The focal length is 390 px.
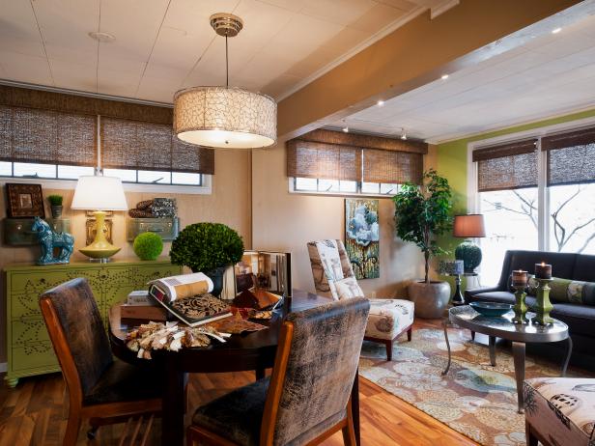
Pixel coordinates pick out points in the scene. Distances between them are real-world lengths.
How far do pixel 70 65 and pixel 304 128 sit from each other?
1.87 m

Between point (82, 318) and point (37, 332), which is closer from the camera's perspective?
point (82, 318)

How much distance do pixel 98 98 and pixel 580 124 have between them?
470 centimetres

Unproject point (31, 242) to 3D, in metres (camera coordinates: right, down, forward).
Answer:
(-2.20, 0.16, 3.25)

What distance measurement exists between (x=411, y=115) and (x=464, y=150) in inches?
53.3

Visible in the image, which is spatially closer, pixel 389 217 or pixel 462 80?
pixel 462 80

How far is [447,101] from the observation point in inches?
149

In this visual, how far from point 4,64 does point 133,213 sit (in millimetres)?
1456

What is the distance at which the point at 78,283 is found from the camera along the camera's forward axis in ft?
6.07

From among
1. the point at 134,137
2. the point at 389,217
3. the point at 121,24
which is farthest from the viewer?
the point at 389,217

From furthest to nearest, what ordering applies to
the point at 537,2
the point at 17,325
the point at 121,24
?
the point at 17,325 > the point at 121,24 > the point at 537,2

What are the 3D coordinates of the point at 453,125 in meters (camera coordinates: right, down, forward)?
(1.88, -1.17, 4.73)

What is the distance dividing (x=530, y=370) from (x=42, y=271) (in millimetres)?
3952

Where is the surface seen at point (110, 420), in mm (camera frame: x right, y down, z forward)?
(-835, 882, 1754)

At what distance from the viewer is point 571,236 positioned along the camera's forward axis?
422 centimetres

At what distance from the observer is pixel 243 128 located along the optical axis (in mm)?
1862

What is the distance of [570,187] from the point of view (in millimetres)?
4211

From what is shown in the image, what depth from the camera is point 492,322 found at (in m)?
2.76

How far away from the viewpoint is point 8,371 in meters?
2.90

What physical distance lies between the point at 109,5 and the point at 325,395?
7.32 ft

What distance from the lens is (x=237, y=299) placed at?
1.92 meters

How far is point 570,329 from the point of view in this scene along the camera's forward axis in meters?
3.26

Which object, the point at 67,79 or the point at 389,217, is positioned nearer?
the point at 67,79
